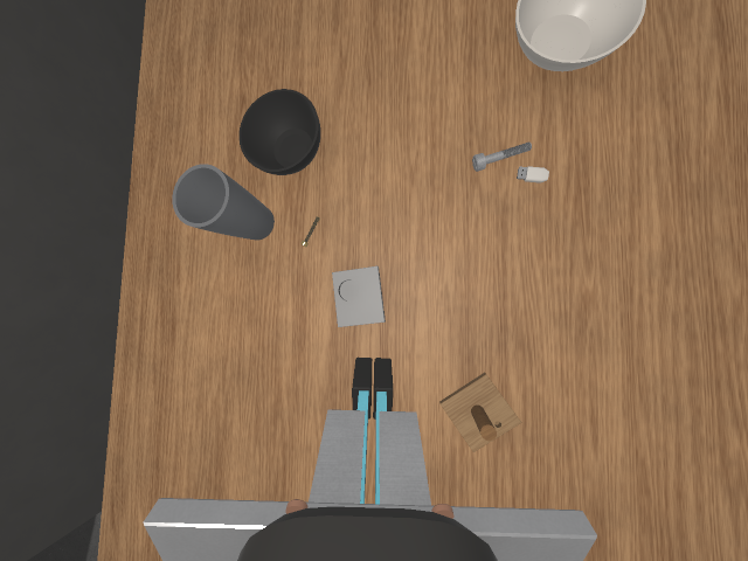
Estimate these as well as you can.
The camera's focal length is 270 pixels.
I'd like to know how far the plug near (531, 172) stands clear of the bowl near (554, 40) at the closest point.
Approx. 103 mm.
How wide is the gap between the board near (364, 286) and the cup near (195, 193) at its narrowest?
Approx. 108 mm.
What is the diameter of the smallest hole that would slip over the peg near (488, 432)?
Approx. 15 mm.
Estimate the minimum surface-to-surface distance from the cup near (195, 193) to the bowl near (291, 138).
Approx. 31 mm.
